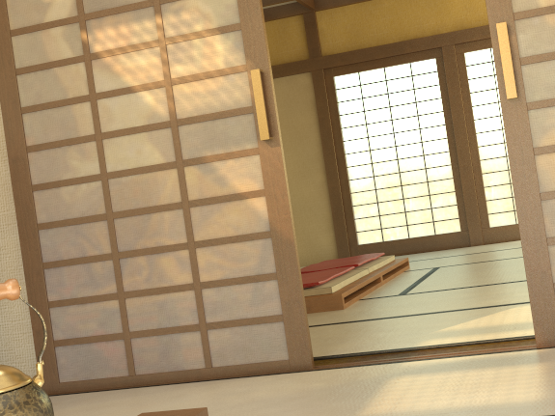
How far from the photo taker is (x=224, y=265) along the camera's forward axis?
12.3 feet

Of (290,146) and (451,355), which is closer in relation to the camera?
(451,355)

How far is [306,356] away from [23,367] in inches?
57.4

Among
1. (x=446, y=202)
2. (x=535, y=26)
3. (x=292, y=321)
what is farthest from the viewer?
(x=446, y=202)

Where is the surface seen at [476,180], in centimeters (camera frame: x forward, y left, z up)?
(926, -218, 30)

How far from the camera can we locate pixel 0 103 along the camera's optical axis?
13.4ft

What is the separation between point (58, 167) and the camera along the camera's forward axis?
4.00 meters

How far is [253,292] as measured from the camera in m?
3.72

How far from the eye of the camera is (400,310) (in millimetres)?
5014

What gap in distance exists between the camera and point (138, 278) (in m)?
3.89

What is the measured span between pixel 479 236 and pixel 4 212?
20.1ft

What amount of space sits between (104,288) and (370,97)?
617 centimetres

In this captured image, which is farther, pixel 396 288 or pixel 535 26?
pixel 396 288

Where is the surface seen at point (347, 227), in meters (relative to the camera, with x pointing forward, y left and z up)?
(9.75, -0.81, -0.22)

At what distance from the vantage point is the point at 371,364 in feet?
11.6

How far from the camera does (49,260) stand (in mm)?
4037

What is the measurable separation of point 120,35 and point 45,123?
0.54m

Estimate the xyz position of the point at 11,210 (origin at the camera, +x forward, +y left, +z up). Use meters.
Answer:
(4.21, 1.27, -0.01)

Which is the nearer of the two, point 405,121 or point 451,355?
point 451,355

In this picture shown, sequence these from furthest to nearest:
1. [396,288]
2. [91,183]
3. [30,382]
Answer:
[396,288], [91,183], [30,382]

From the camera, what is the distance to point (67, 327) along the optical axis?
4.02m

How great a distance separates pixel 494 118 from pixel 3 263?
6.30 m

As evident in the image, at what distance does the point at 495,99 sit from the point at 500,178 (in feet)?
2.81
